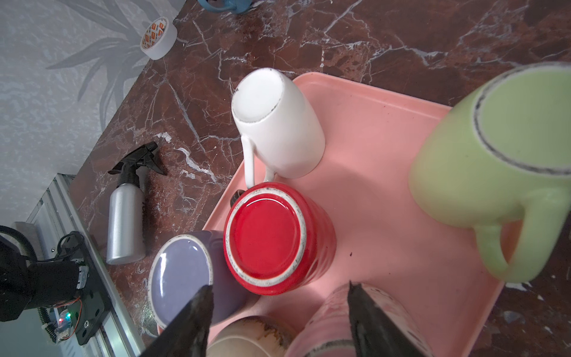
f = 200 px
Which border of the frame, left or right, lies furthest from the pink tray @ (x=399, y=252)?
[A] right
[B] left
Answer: B
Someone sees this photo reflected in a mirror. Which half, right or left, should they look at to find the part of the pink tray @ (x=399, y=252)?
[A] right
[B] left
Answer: B
